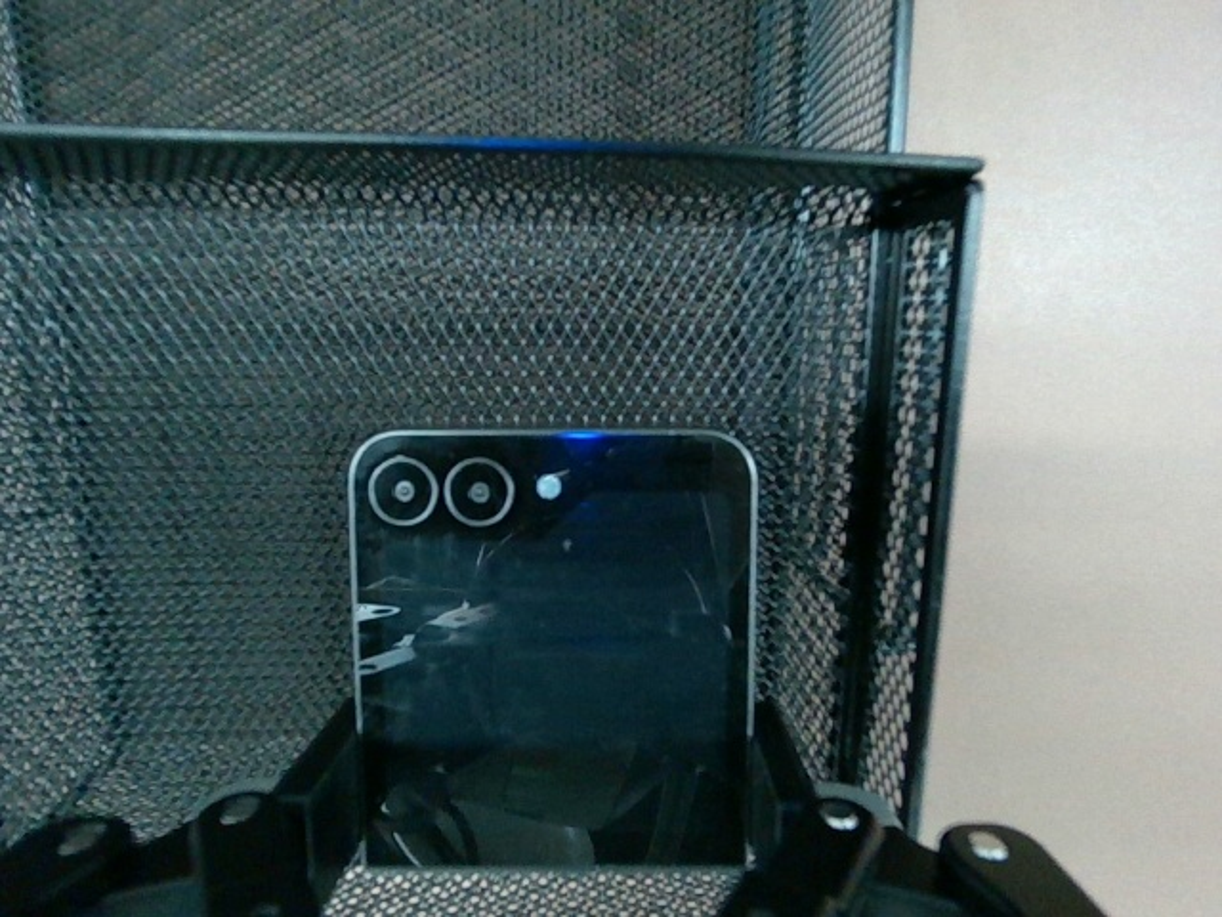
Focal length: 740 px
The phone less wide than 3 cm?
no

